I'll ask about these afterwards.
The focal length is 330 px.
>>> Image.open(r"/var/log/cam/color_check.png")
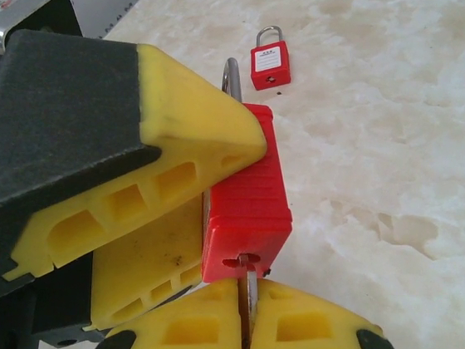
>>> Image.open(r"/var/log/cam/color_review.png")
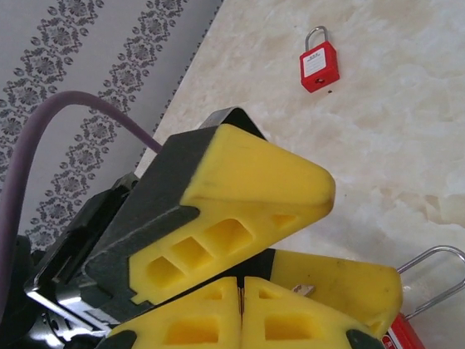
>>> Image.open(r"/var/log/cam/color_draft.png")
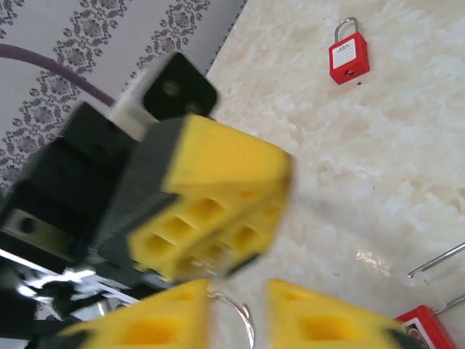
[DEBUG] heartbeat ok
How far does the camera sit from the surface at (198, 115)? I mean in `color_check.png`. Approx. 2.9 inches.
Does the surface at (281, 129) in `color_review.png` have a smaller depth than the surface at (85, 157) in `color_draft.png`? Nope.
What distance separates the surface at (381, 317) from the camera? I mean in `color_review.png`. Approx. 4.3 inches.
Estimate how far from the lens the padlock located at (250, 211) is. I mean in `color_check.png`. Approx. 3.2 inches.
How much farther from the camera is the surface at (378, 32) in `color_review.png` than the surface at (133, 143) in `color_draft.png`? 7.4 inches.
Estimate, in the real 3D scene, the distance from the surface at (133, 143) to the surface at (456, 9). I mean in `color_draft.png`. Approx. 13.0 inches.
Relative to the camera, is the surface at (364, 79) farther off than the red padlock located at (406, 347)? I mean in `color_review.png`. Yep.
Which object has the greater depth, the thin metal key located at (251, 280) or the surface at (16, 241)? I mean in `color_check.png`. The thin metal key located at (251, 280).
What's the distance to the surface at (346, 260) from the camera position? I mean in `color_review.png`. Approx. 5.2 inches.
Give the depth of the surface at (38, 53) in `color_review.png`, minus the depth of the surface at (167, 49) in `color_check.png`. 4.3 inches.
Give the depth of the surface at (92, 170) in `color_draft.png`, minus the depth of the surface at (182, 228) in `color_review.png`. 2.3 inches.
